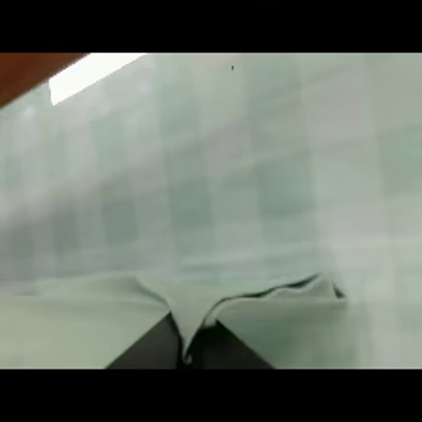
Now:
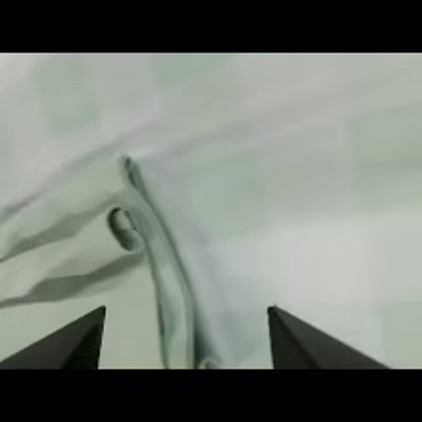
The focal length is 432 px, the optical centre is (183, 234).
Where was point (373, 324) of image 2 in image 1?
out of view
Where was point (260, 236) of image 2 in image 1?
out of view
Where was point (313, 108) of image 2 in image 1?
out of view
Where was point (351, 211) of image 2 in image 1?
out of view
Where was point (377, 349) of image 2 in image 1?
out of view
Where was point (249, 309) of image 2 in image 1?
out of view
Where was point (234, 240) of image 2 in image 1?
out of view
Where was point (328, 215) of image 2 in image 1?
out of view
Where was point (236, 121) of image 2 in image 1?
out of view
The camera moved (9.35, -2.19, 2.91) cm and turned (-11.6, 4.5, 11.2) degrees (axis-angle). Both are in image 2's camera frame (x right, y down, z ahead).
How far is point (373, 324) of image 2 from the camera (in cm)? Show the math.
Same point in image 1: out of view, so can't triangulate
Depth by eye: about 19.9 cm
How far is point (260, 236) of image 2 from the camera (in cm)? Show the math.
Same point in image 1: out of view, so can't triangulate
Depth by eye: about 21.3 cm
